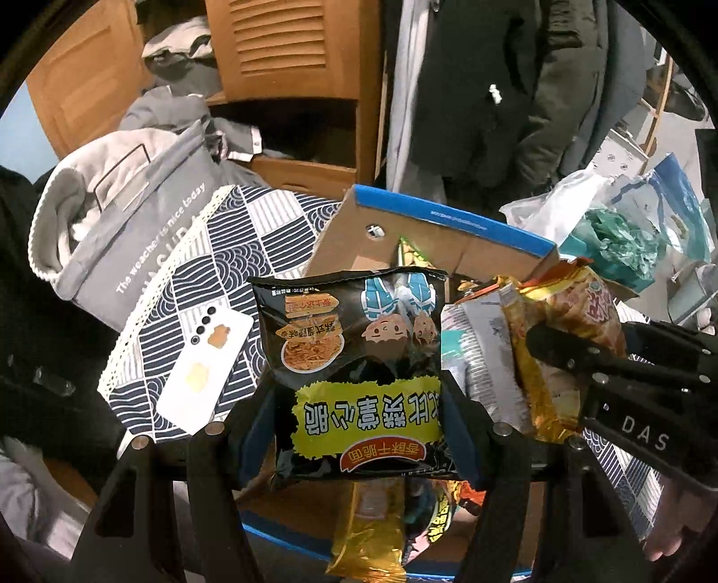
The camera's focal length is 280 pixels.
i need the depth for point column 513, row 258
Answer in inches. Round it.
10 in
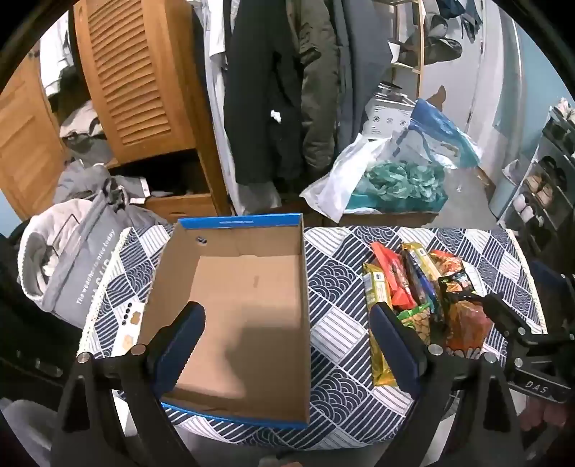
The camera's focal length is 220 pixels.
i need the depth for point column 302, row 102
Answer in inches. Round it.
19 in
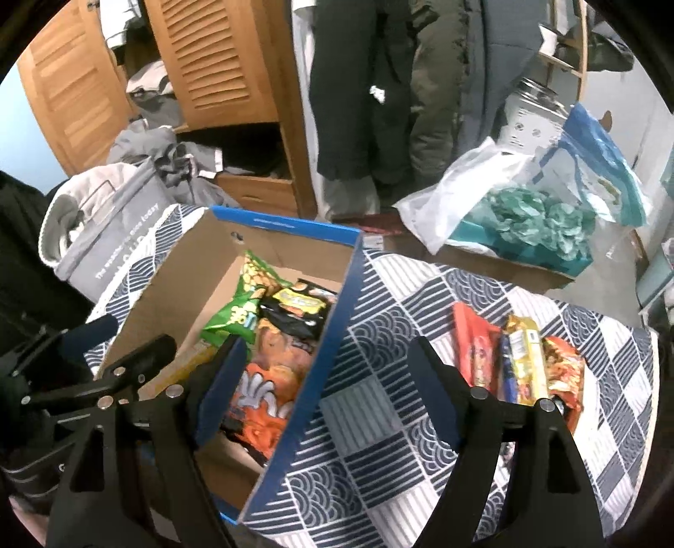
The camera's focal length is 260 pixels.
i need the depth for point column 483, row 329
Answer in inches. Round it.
10 in
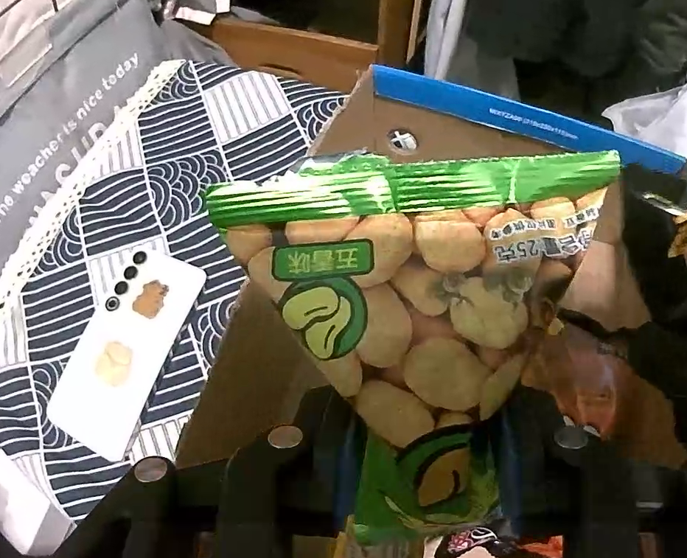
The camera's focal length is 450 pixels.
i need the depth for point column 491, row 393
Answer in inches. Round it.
3 in
